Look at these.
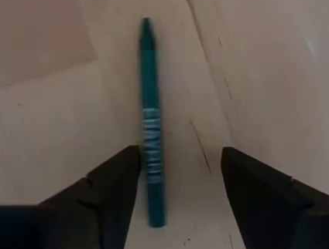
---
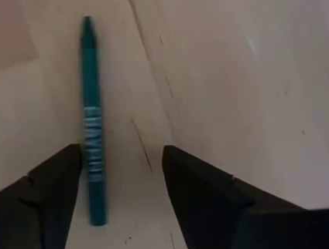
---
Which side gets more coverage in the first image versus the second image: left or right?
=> left
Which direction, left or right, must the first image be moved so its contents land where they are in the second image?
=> left
